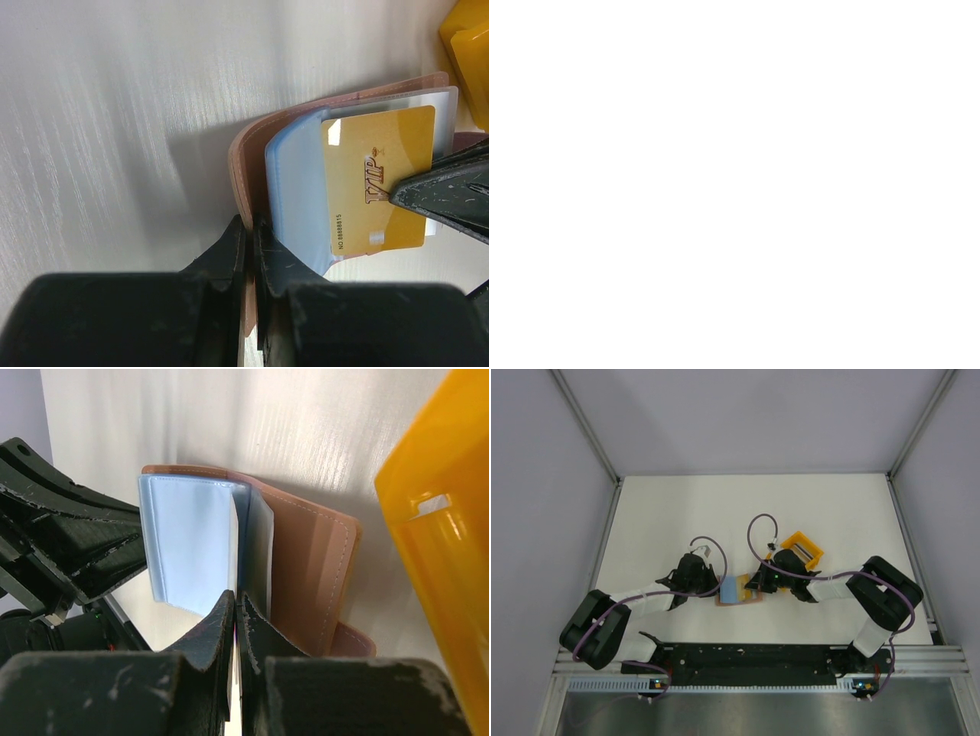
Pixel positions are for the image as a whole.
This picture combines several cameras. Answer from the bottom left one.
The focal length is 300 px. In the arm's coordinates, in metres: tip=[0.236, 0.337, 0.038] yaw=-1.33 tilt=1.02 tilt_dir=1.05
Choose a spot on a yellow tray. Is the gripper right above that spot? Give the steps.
Yellow tray: at (439, 568)
Spot straight below the gripper: (273, 584)
Error right in the image: about 0.087 m
Error up in the image: about 0.035 m
Image right, in the arm's axes = (cos(yaw), sin(yaw)) = (cos(-1.33), sin(-1.33)) = (0.238, -0.971)
Image up, in the arm's axes = (-sin(yaw), cos(yaw)) = (0.971, 0.238)
Move = error right * image right + error up * image up = 0.087 * (0.238, -0.971) + 0.035 * (0.971, 0.238) = (0.055, -0.076) m
Target = tip + move = (0.236, 0.337) + (0.055, -0.076) = (0.291, 0.261) m
Length of the move = sqrt(0.055^2 + (-0.076)^2) = 0.094 m
Lined up (within 0.02 m)? 0.094 >= 0.02, so no
